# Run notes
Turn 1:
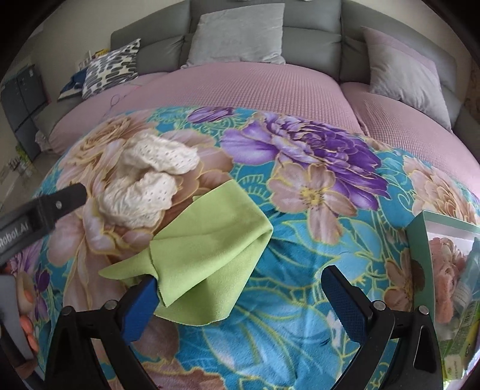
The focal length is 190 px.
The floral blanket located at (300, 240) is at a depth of fourteen centimetres.
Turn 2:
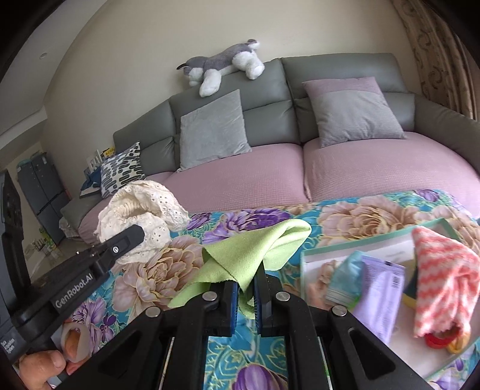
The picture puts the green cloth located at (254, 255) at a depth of ten centimetres.
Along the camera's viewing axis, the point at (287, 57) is seventy-nine centimetres out.
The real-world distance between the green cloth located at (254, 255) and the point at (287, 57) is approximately one hundred twenty centimetres.
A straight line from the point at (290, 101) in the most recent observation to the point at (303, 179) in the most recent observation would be fifty-six centimetres long.
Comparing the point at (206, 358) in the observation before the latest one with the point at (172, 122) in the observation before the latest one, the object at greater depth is the point at (172, 122) in the observation before the latest one.
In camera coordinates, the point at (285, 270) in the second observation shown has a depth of twenty-eight centimetres.
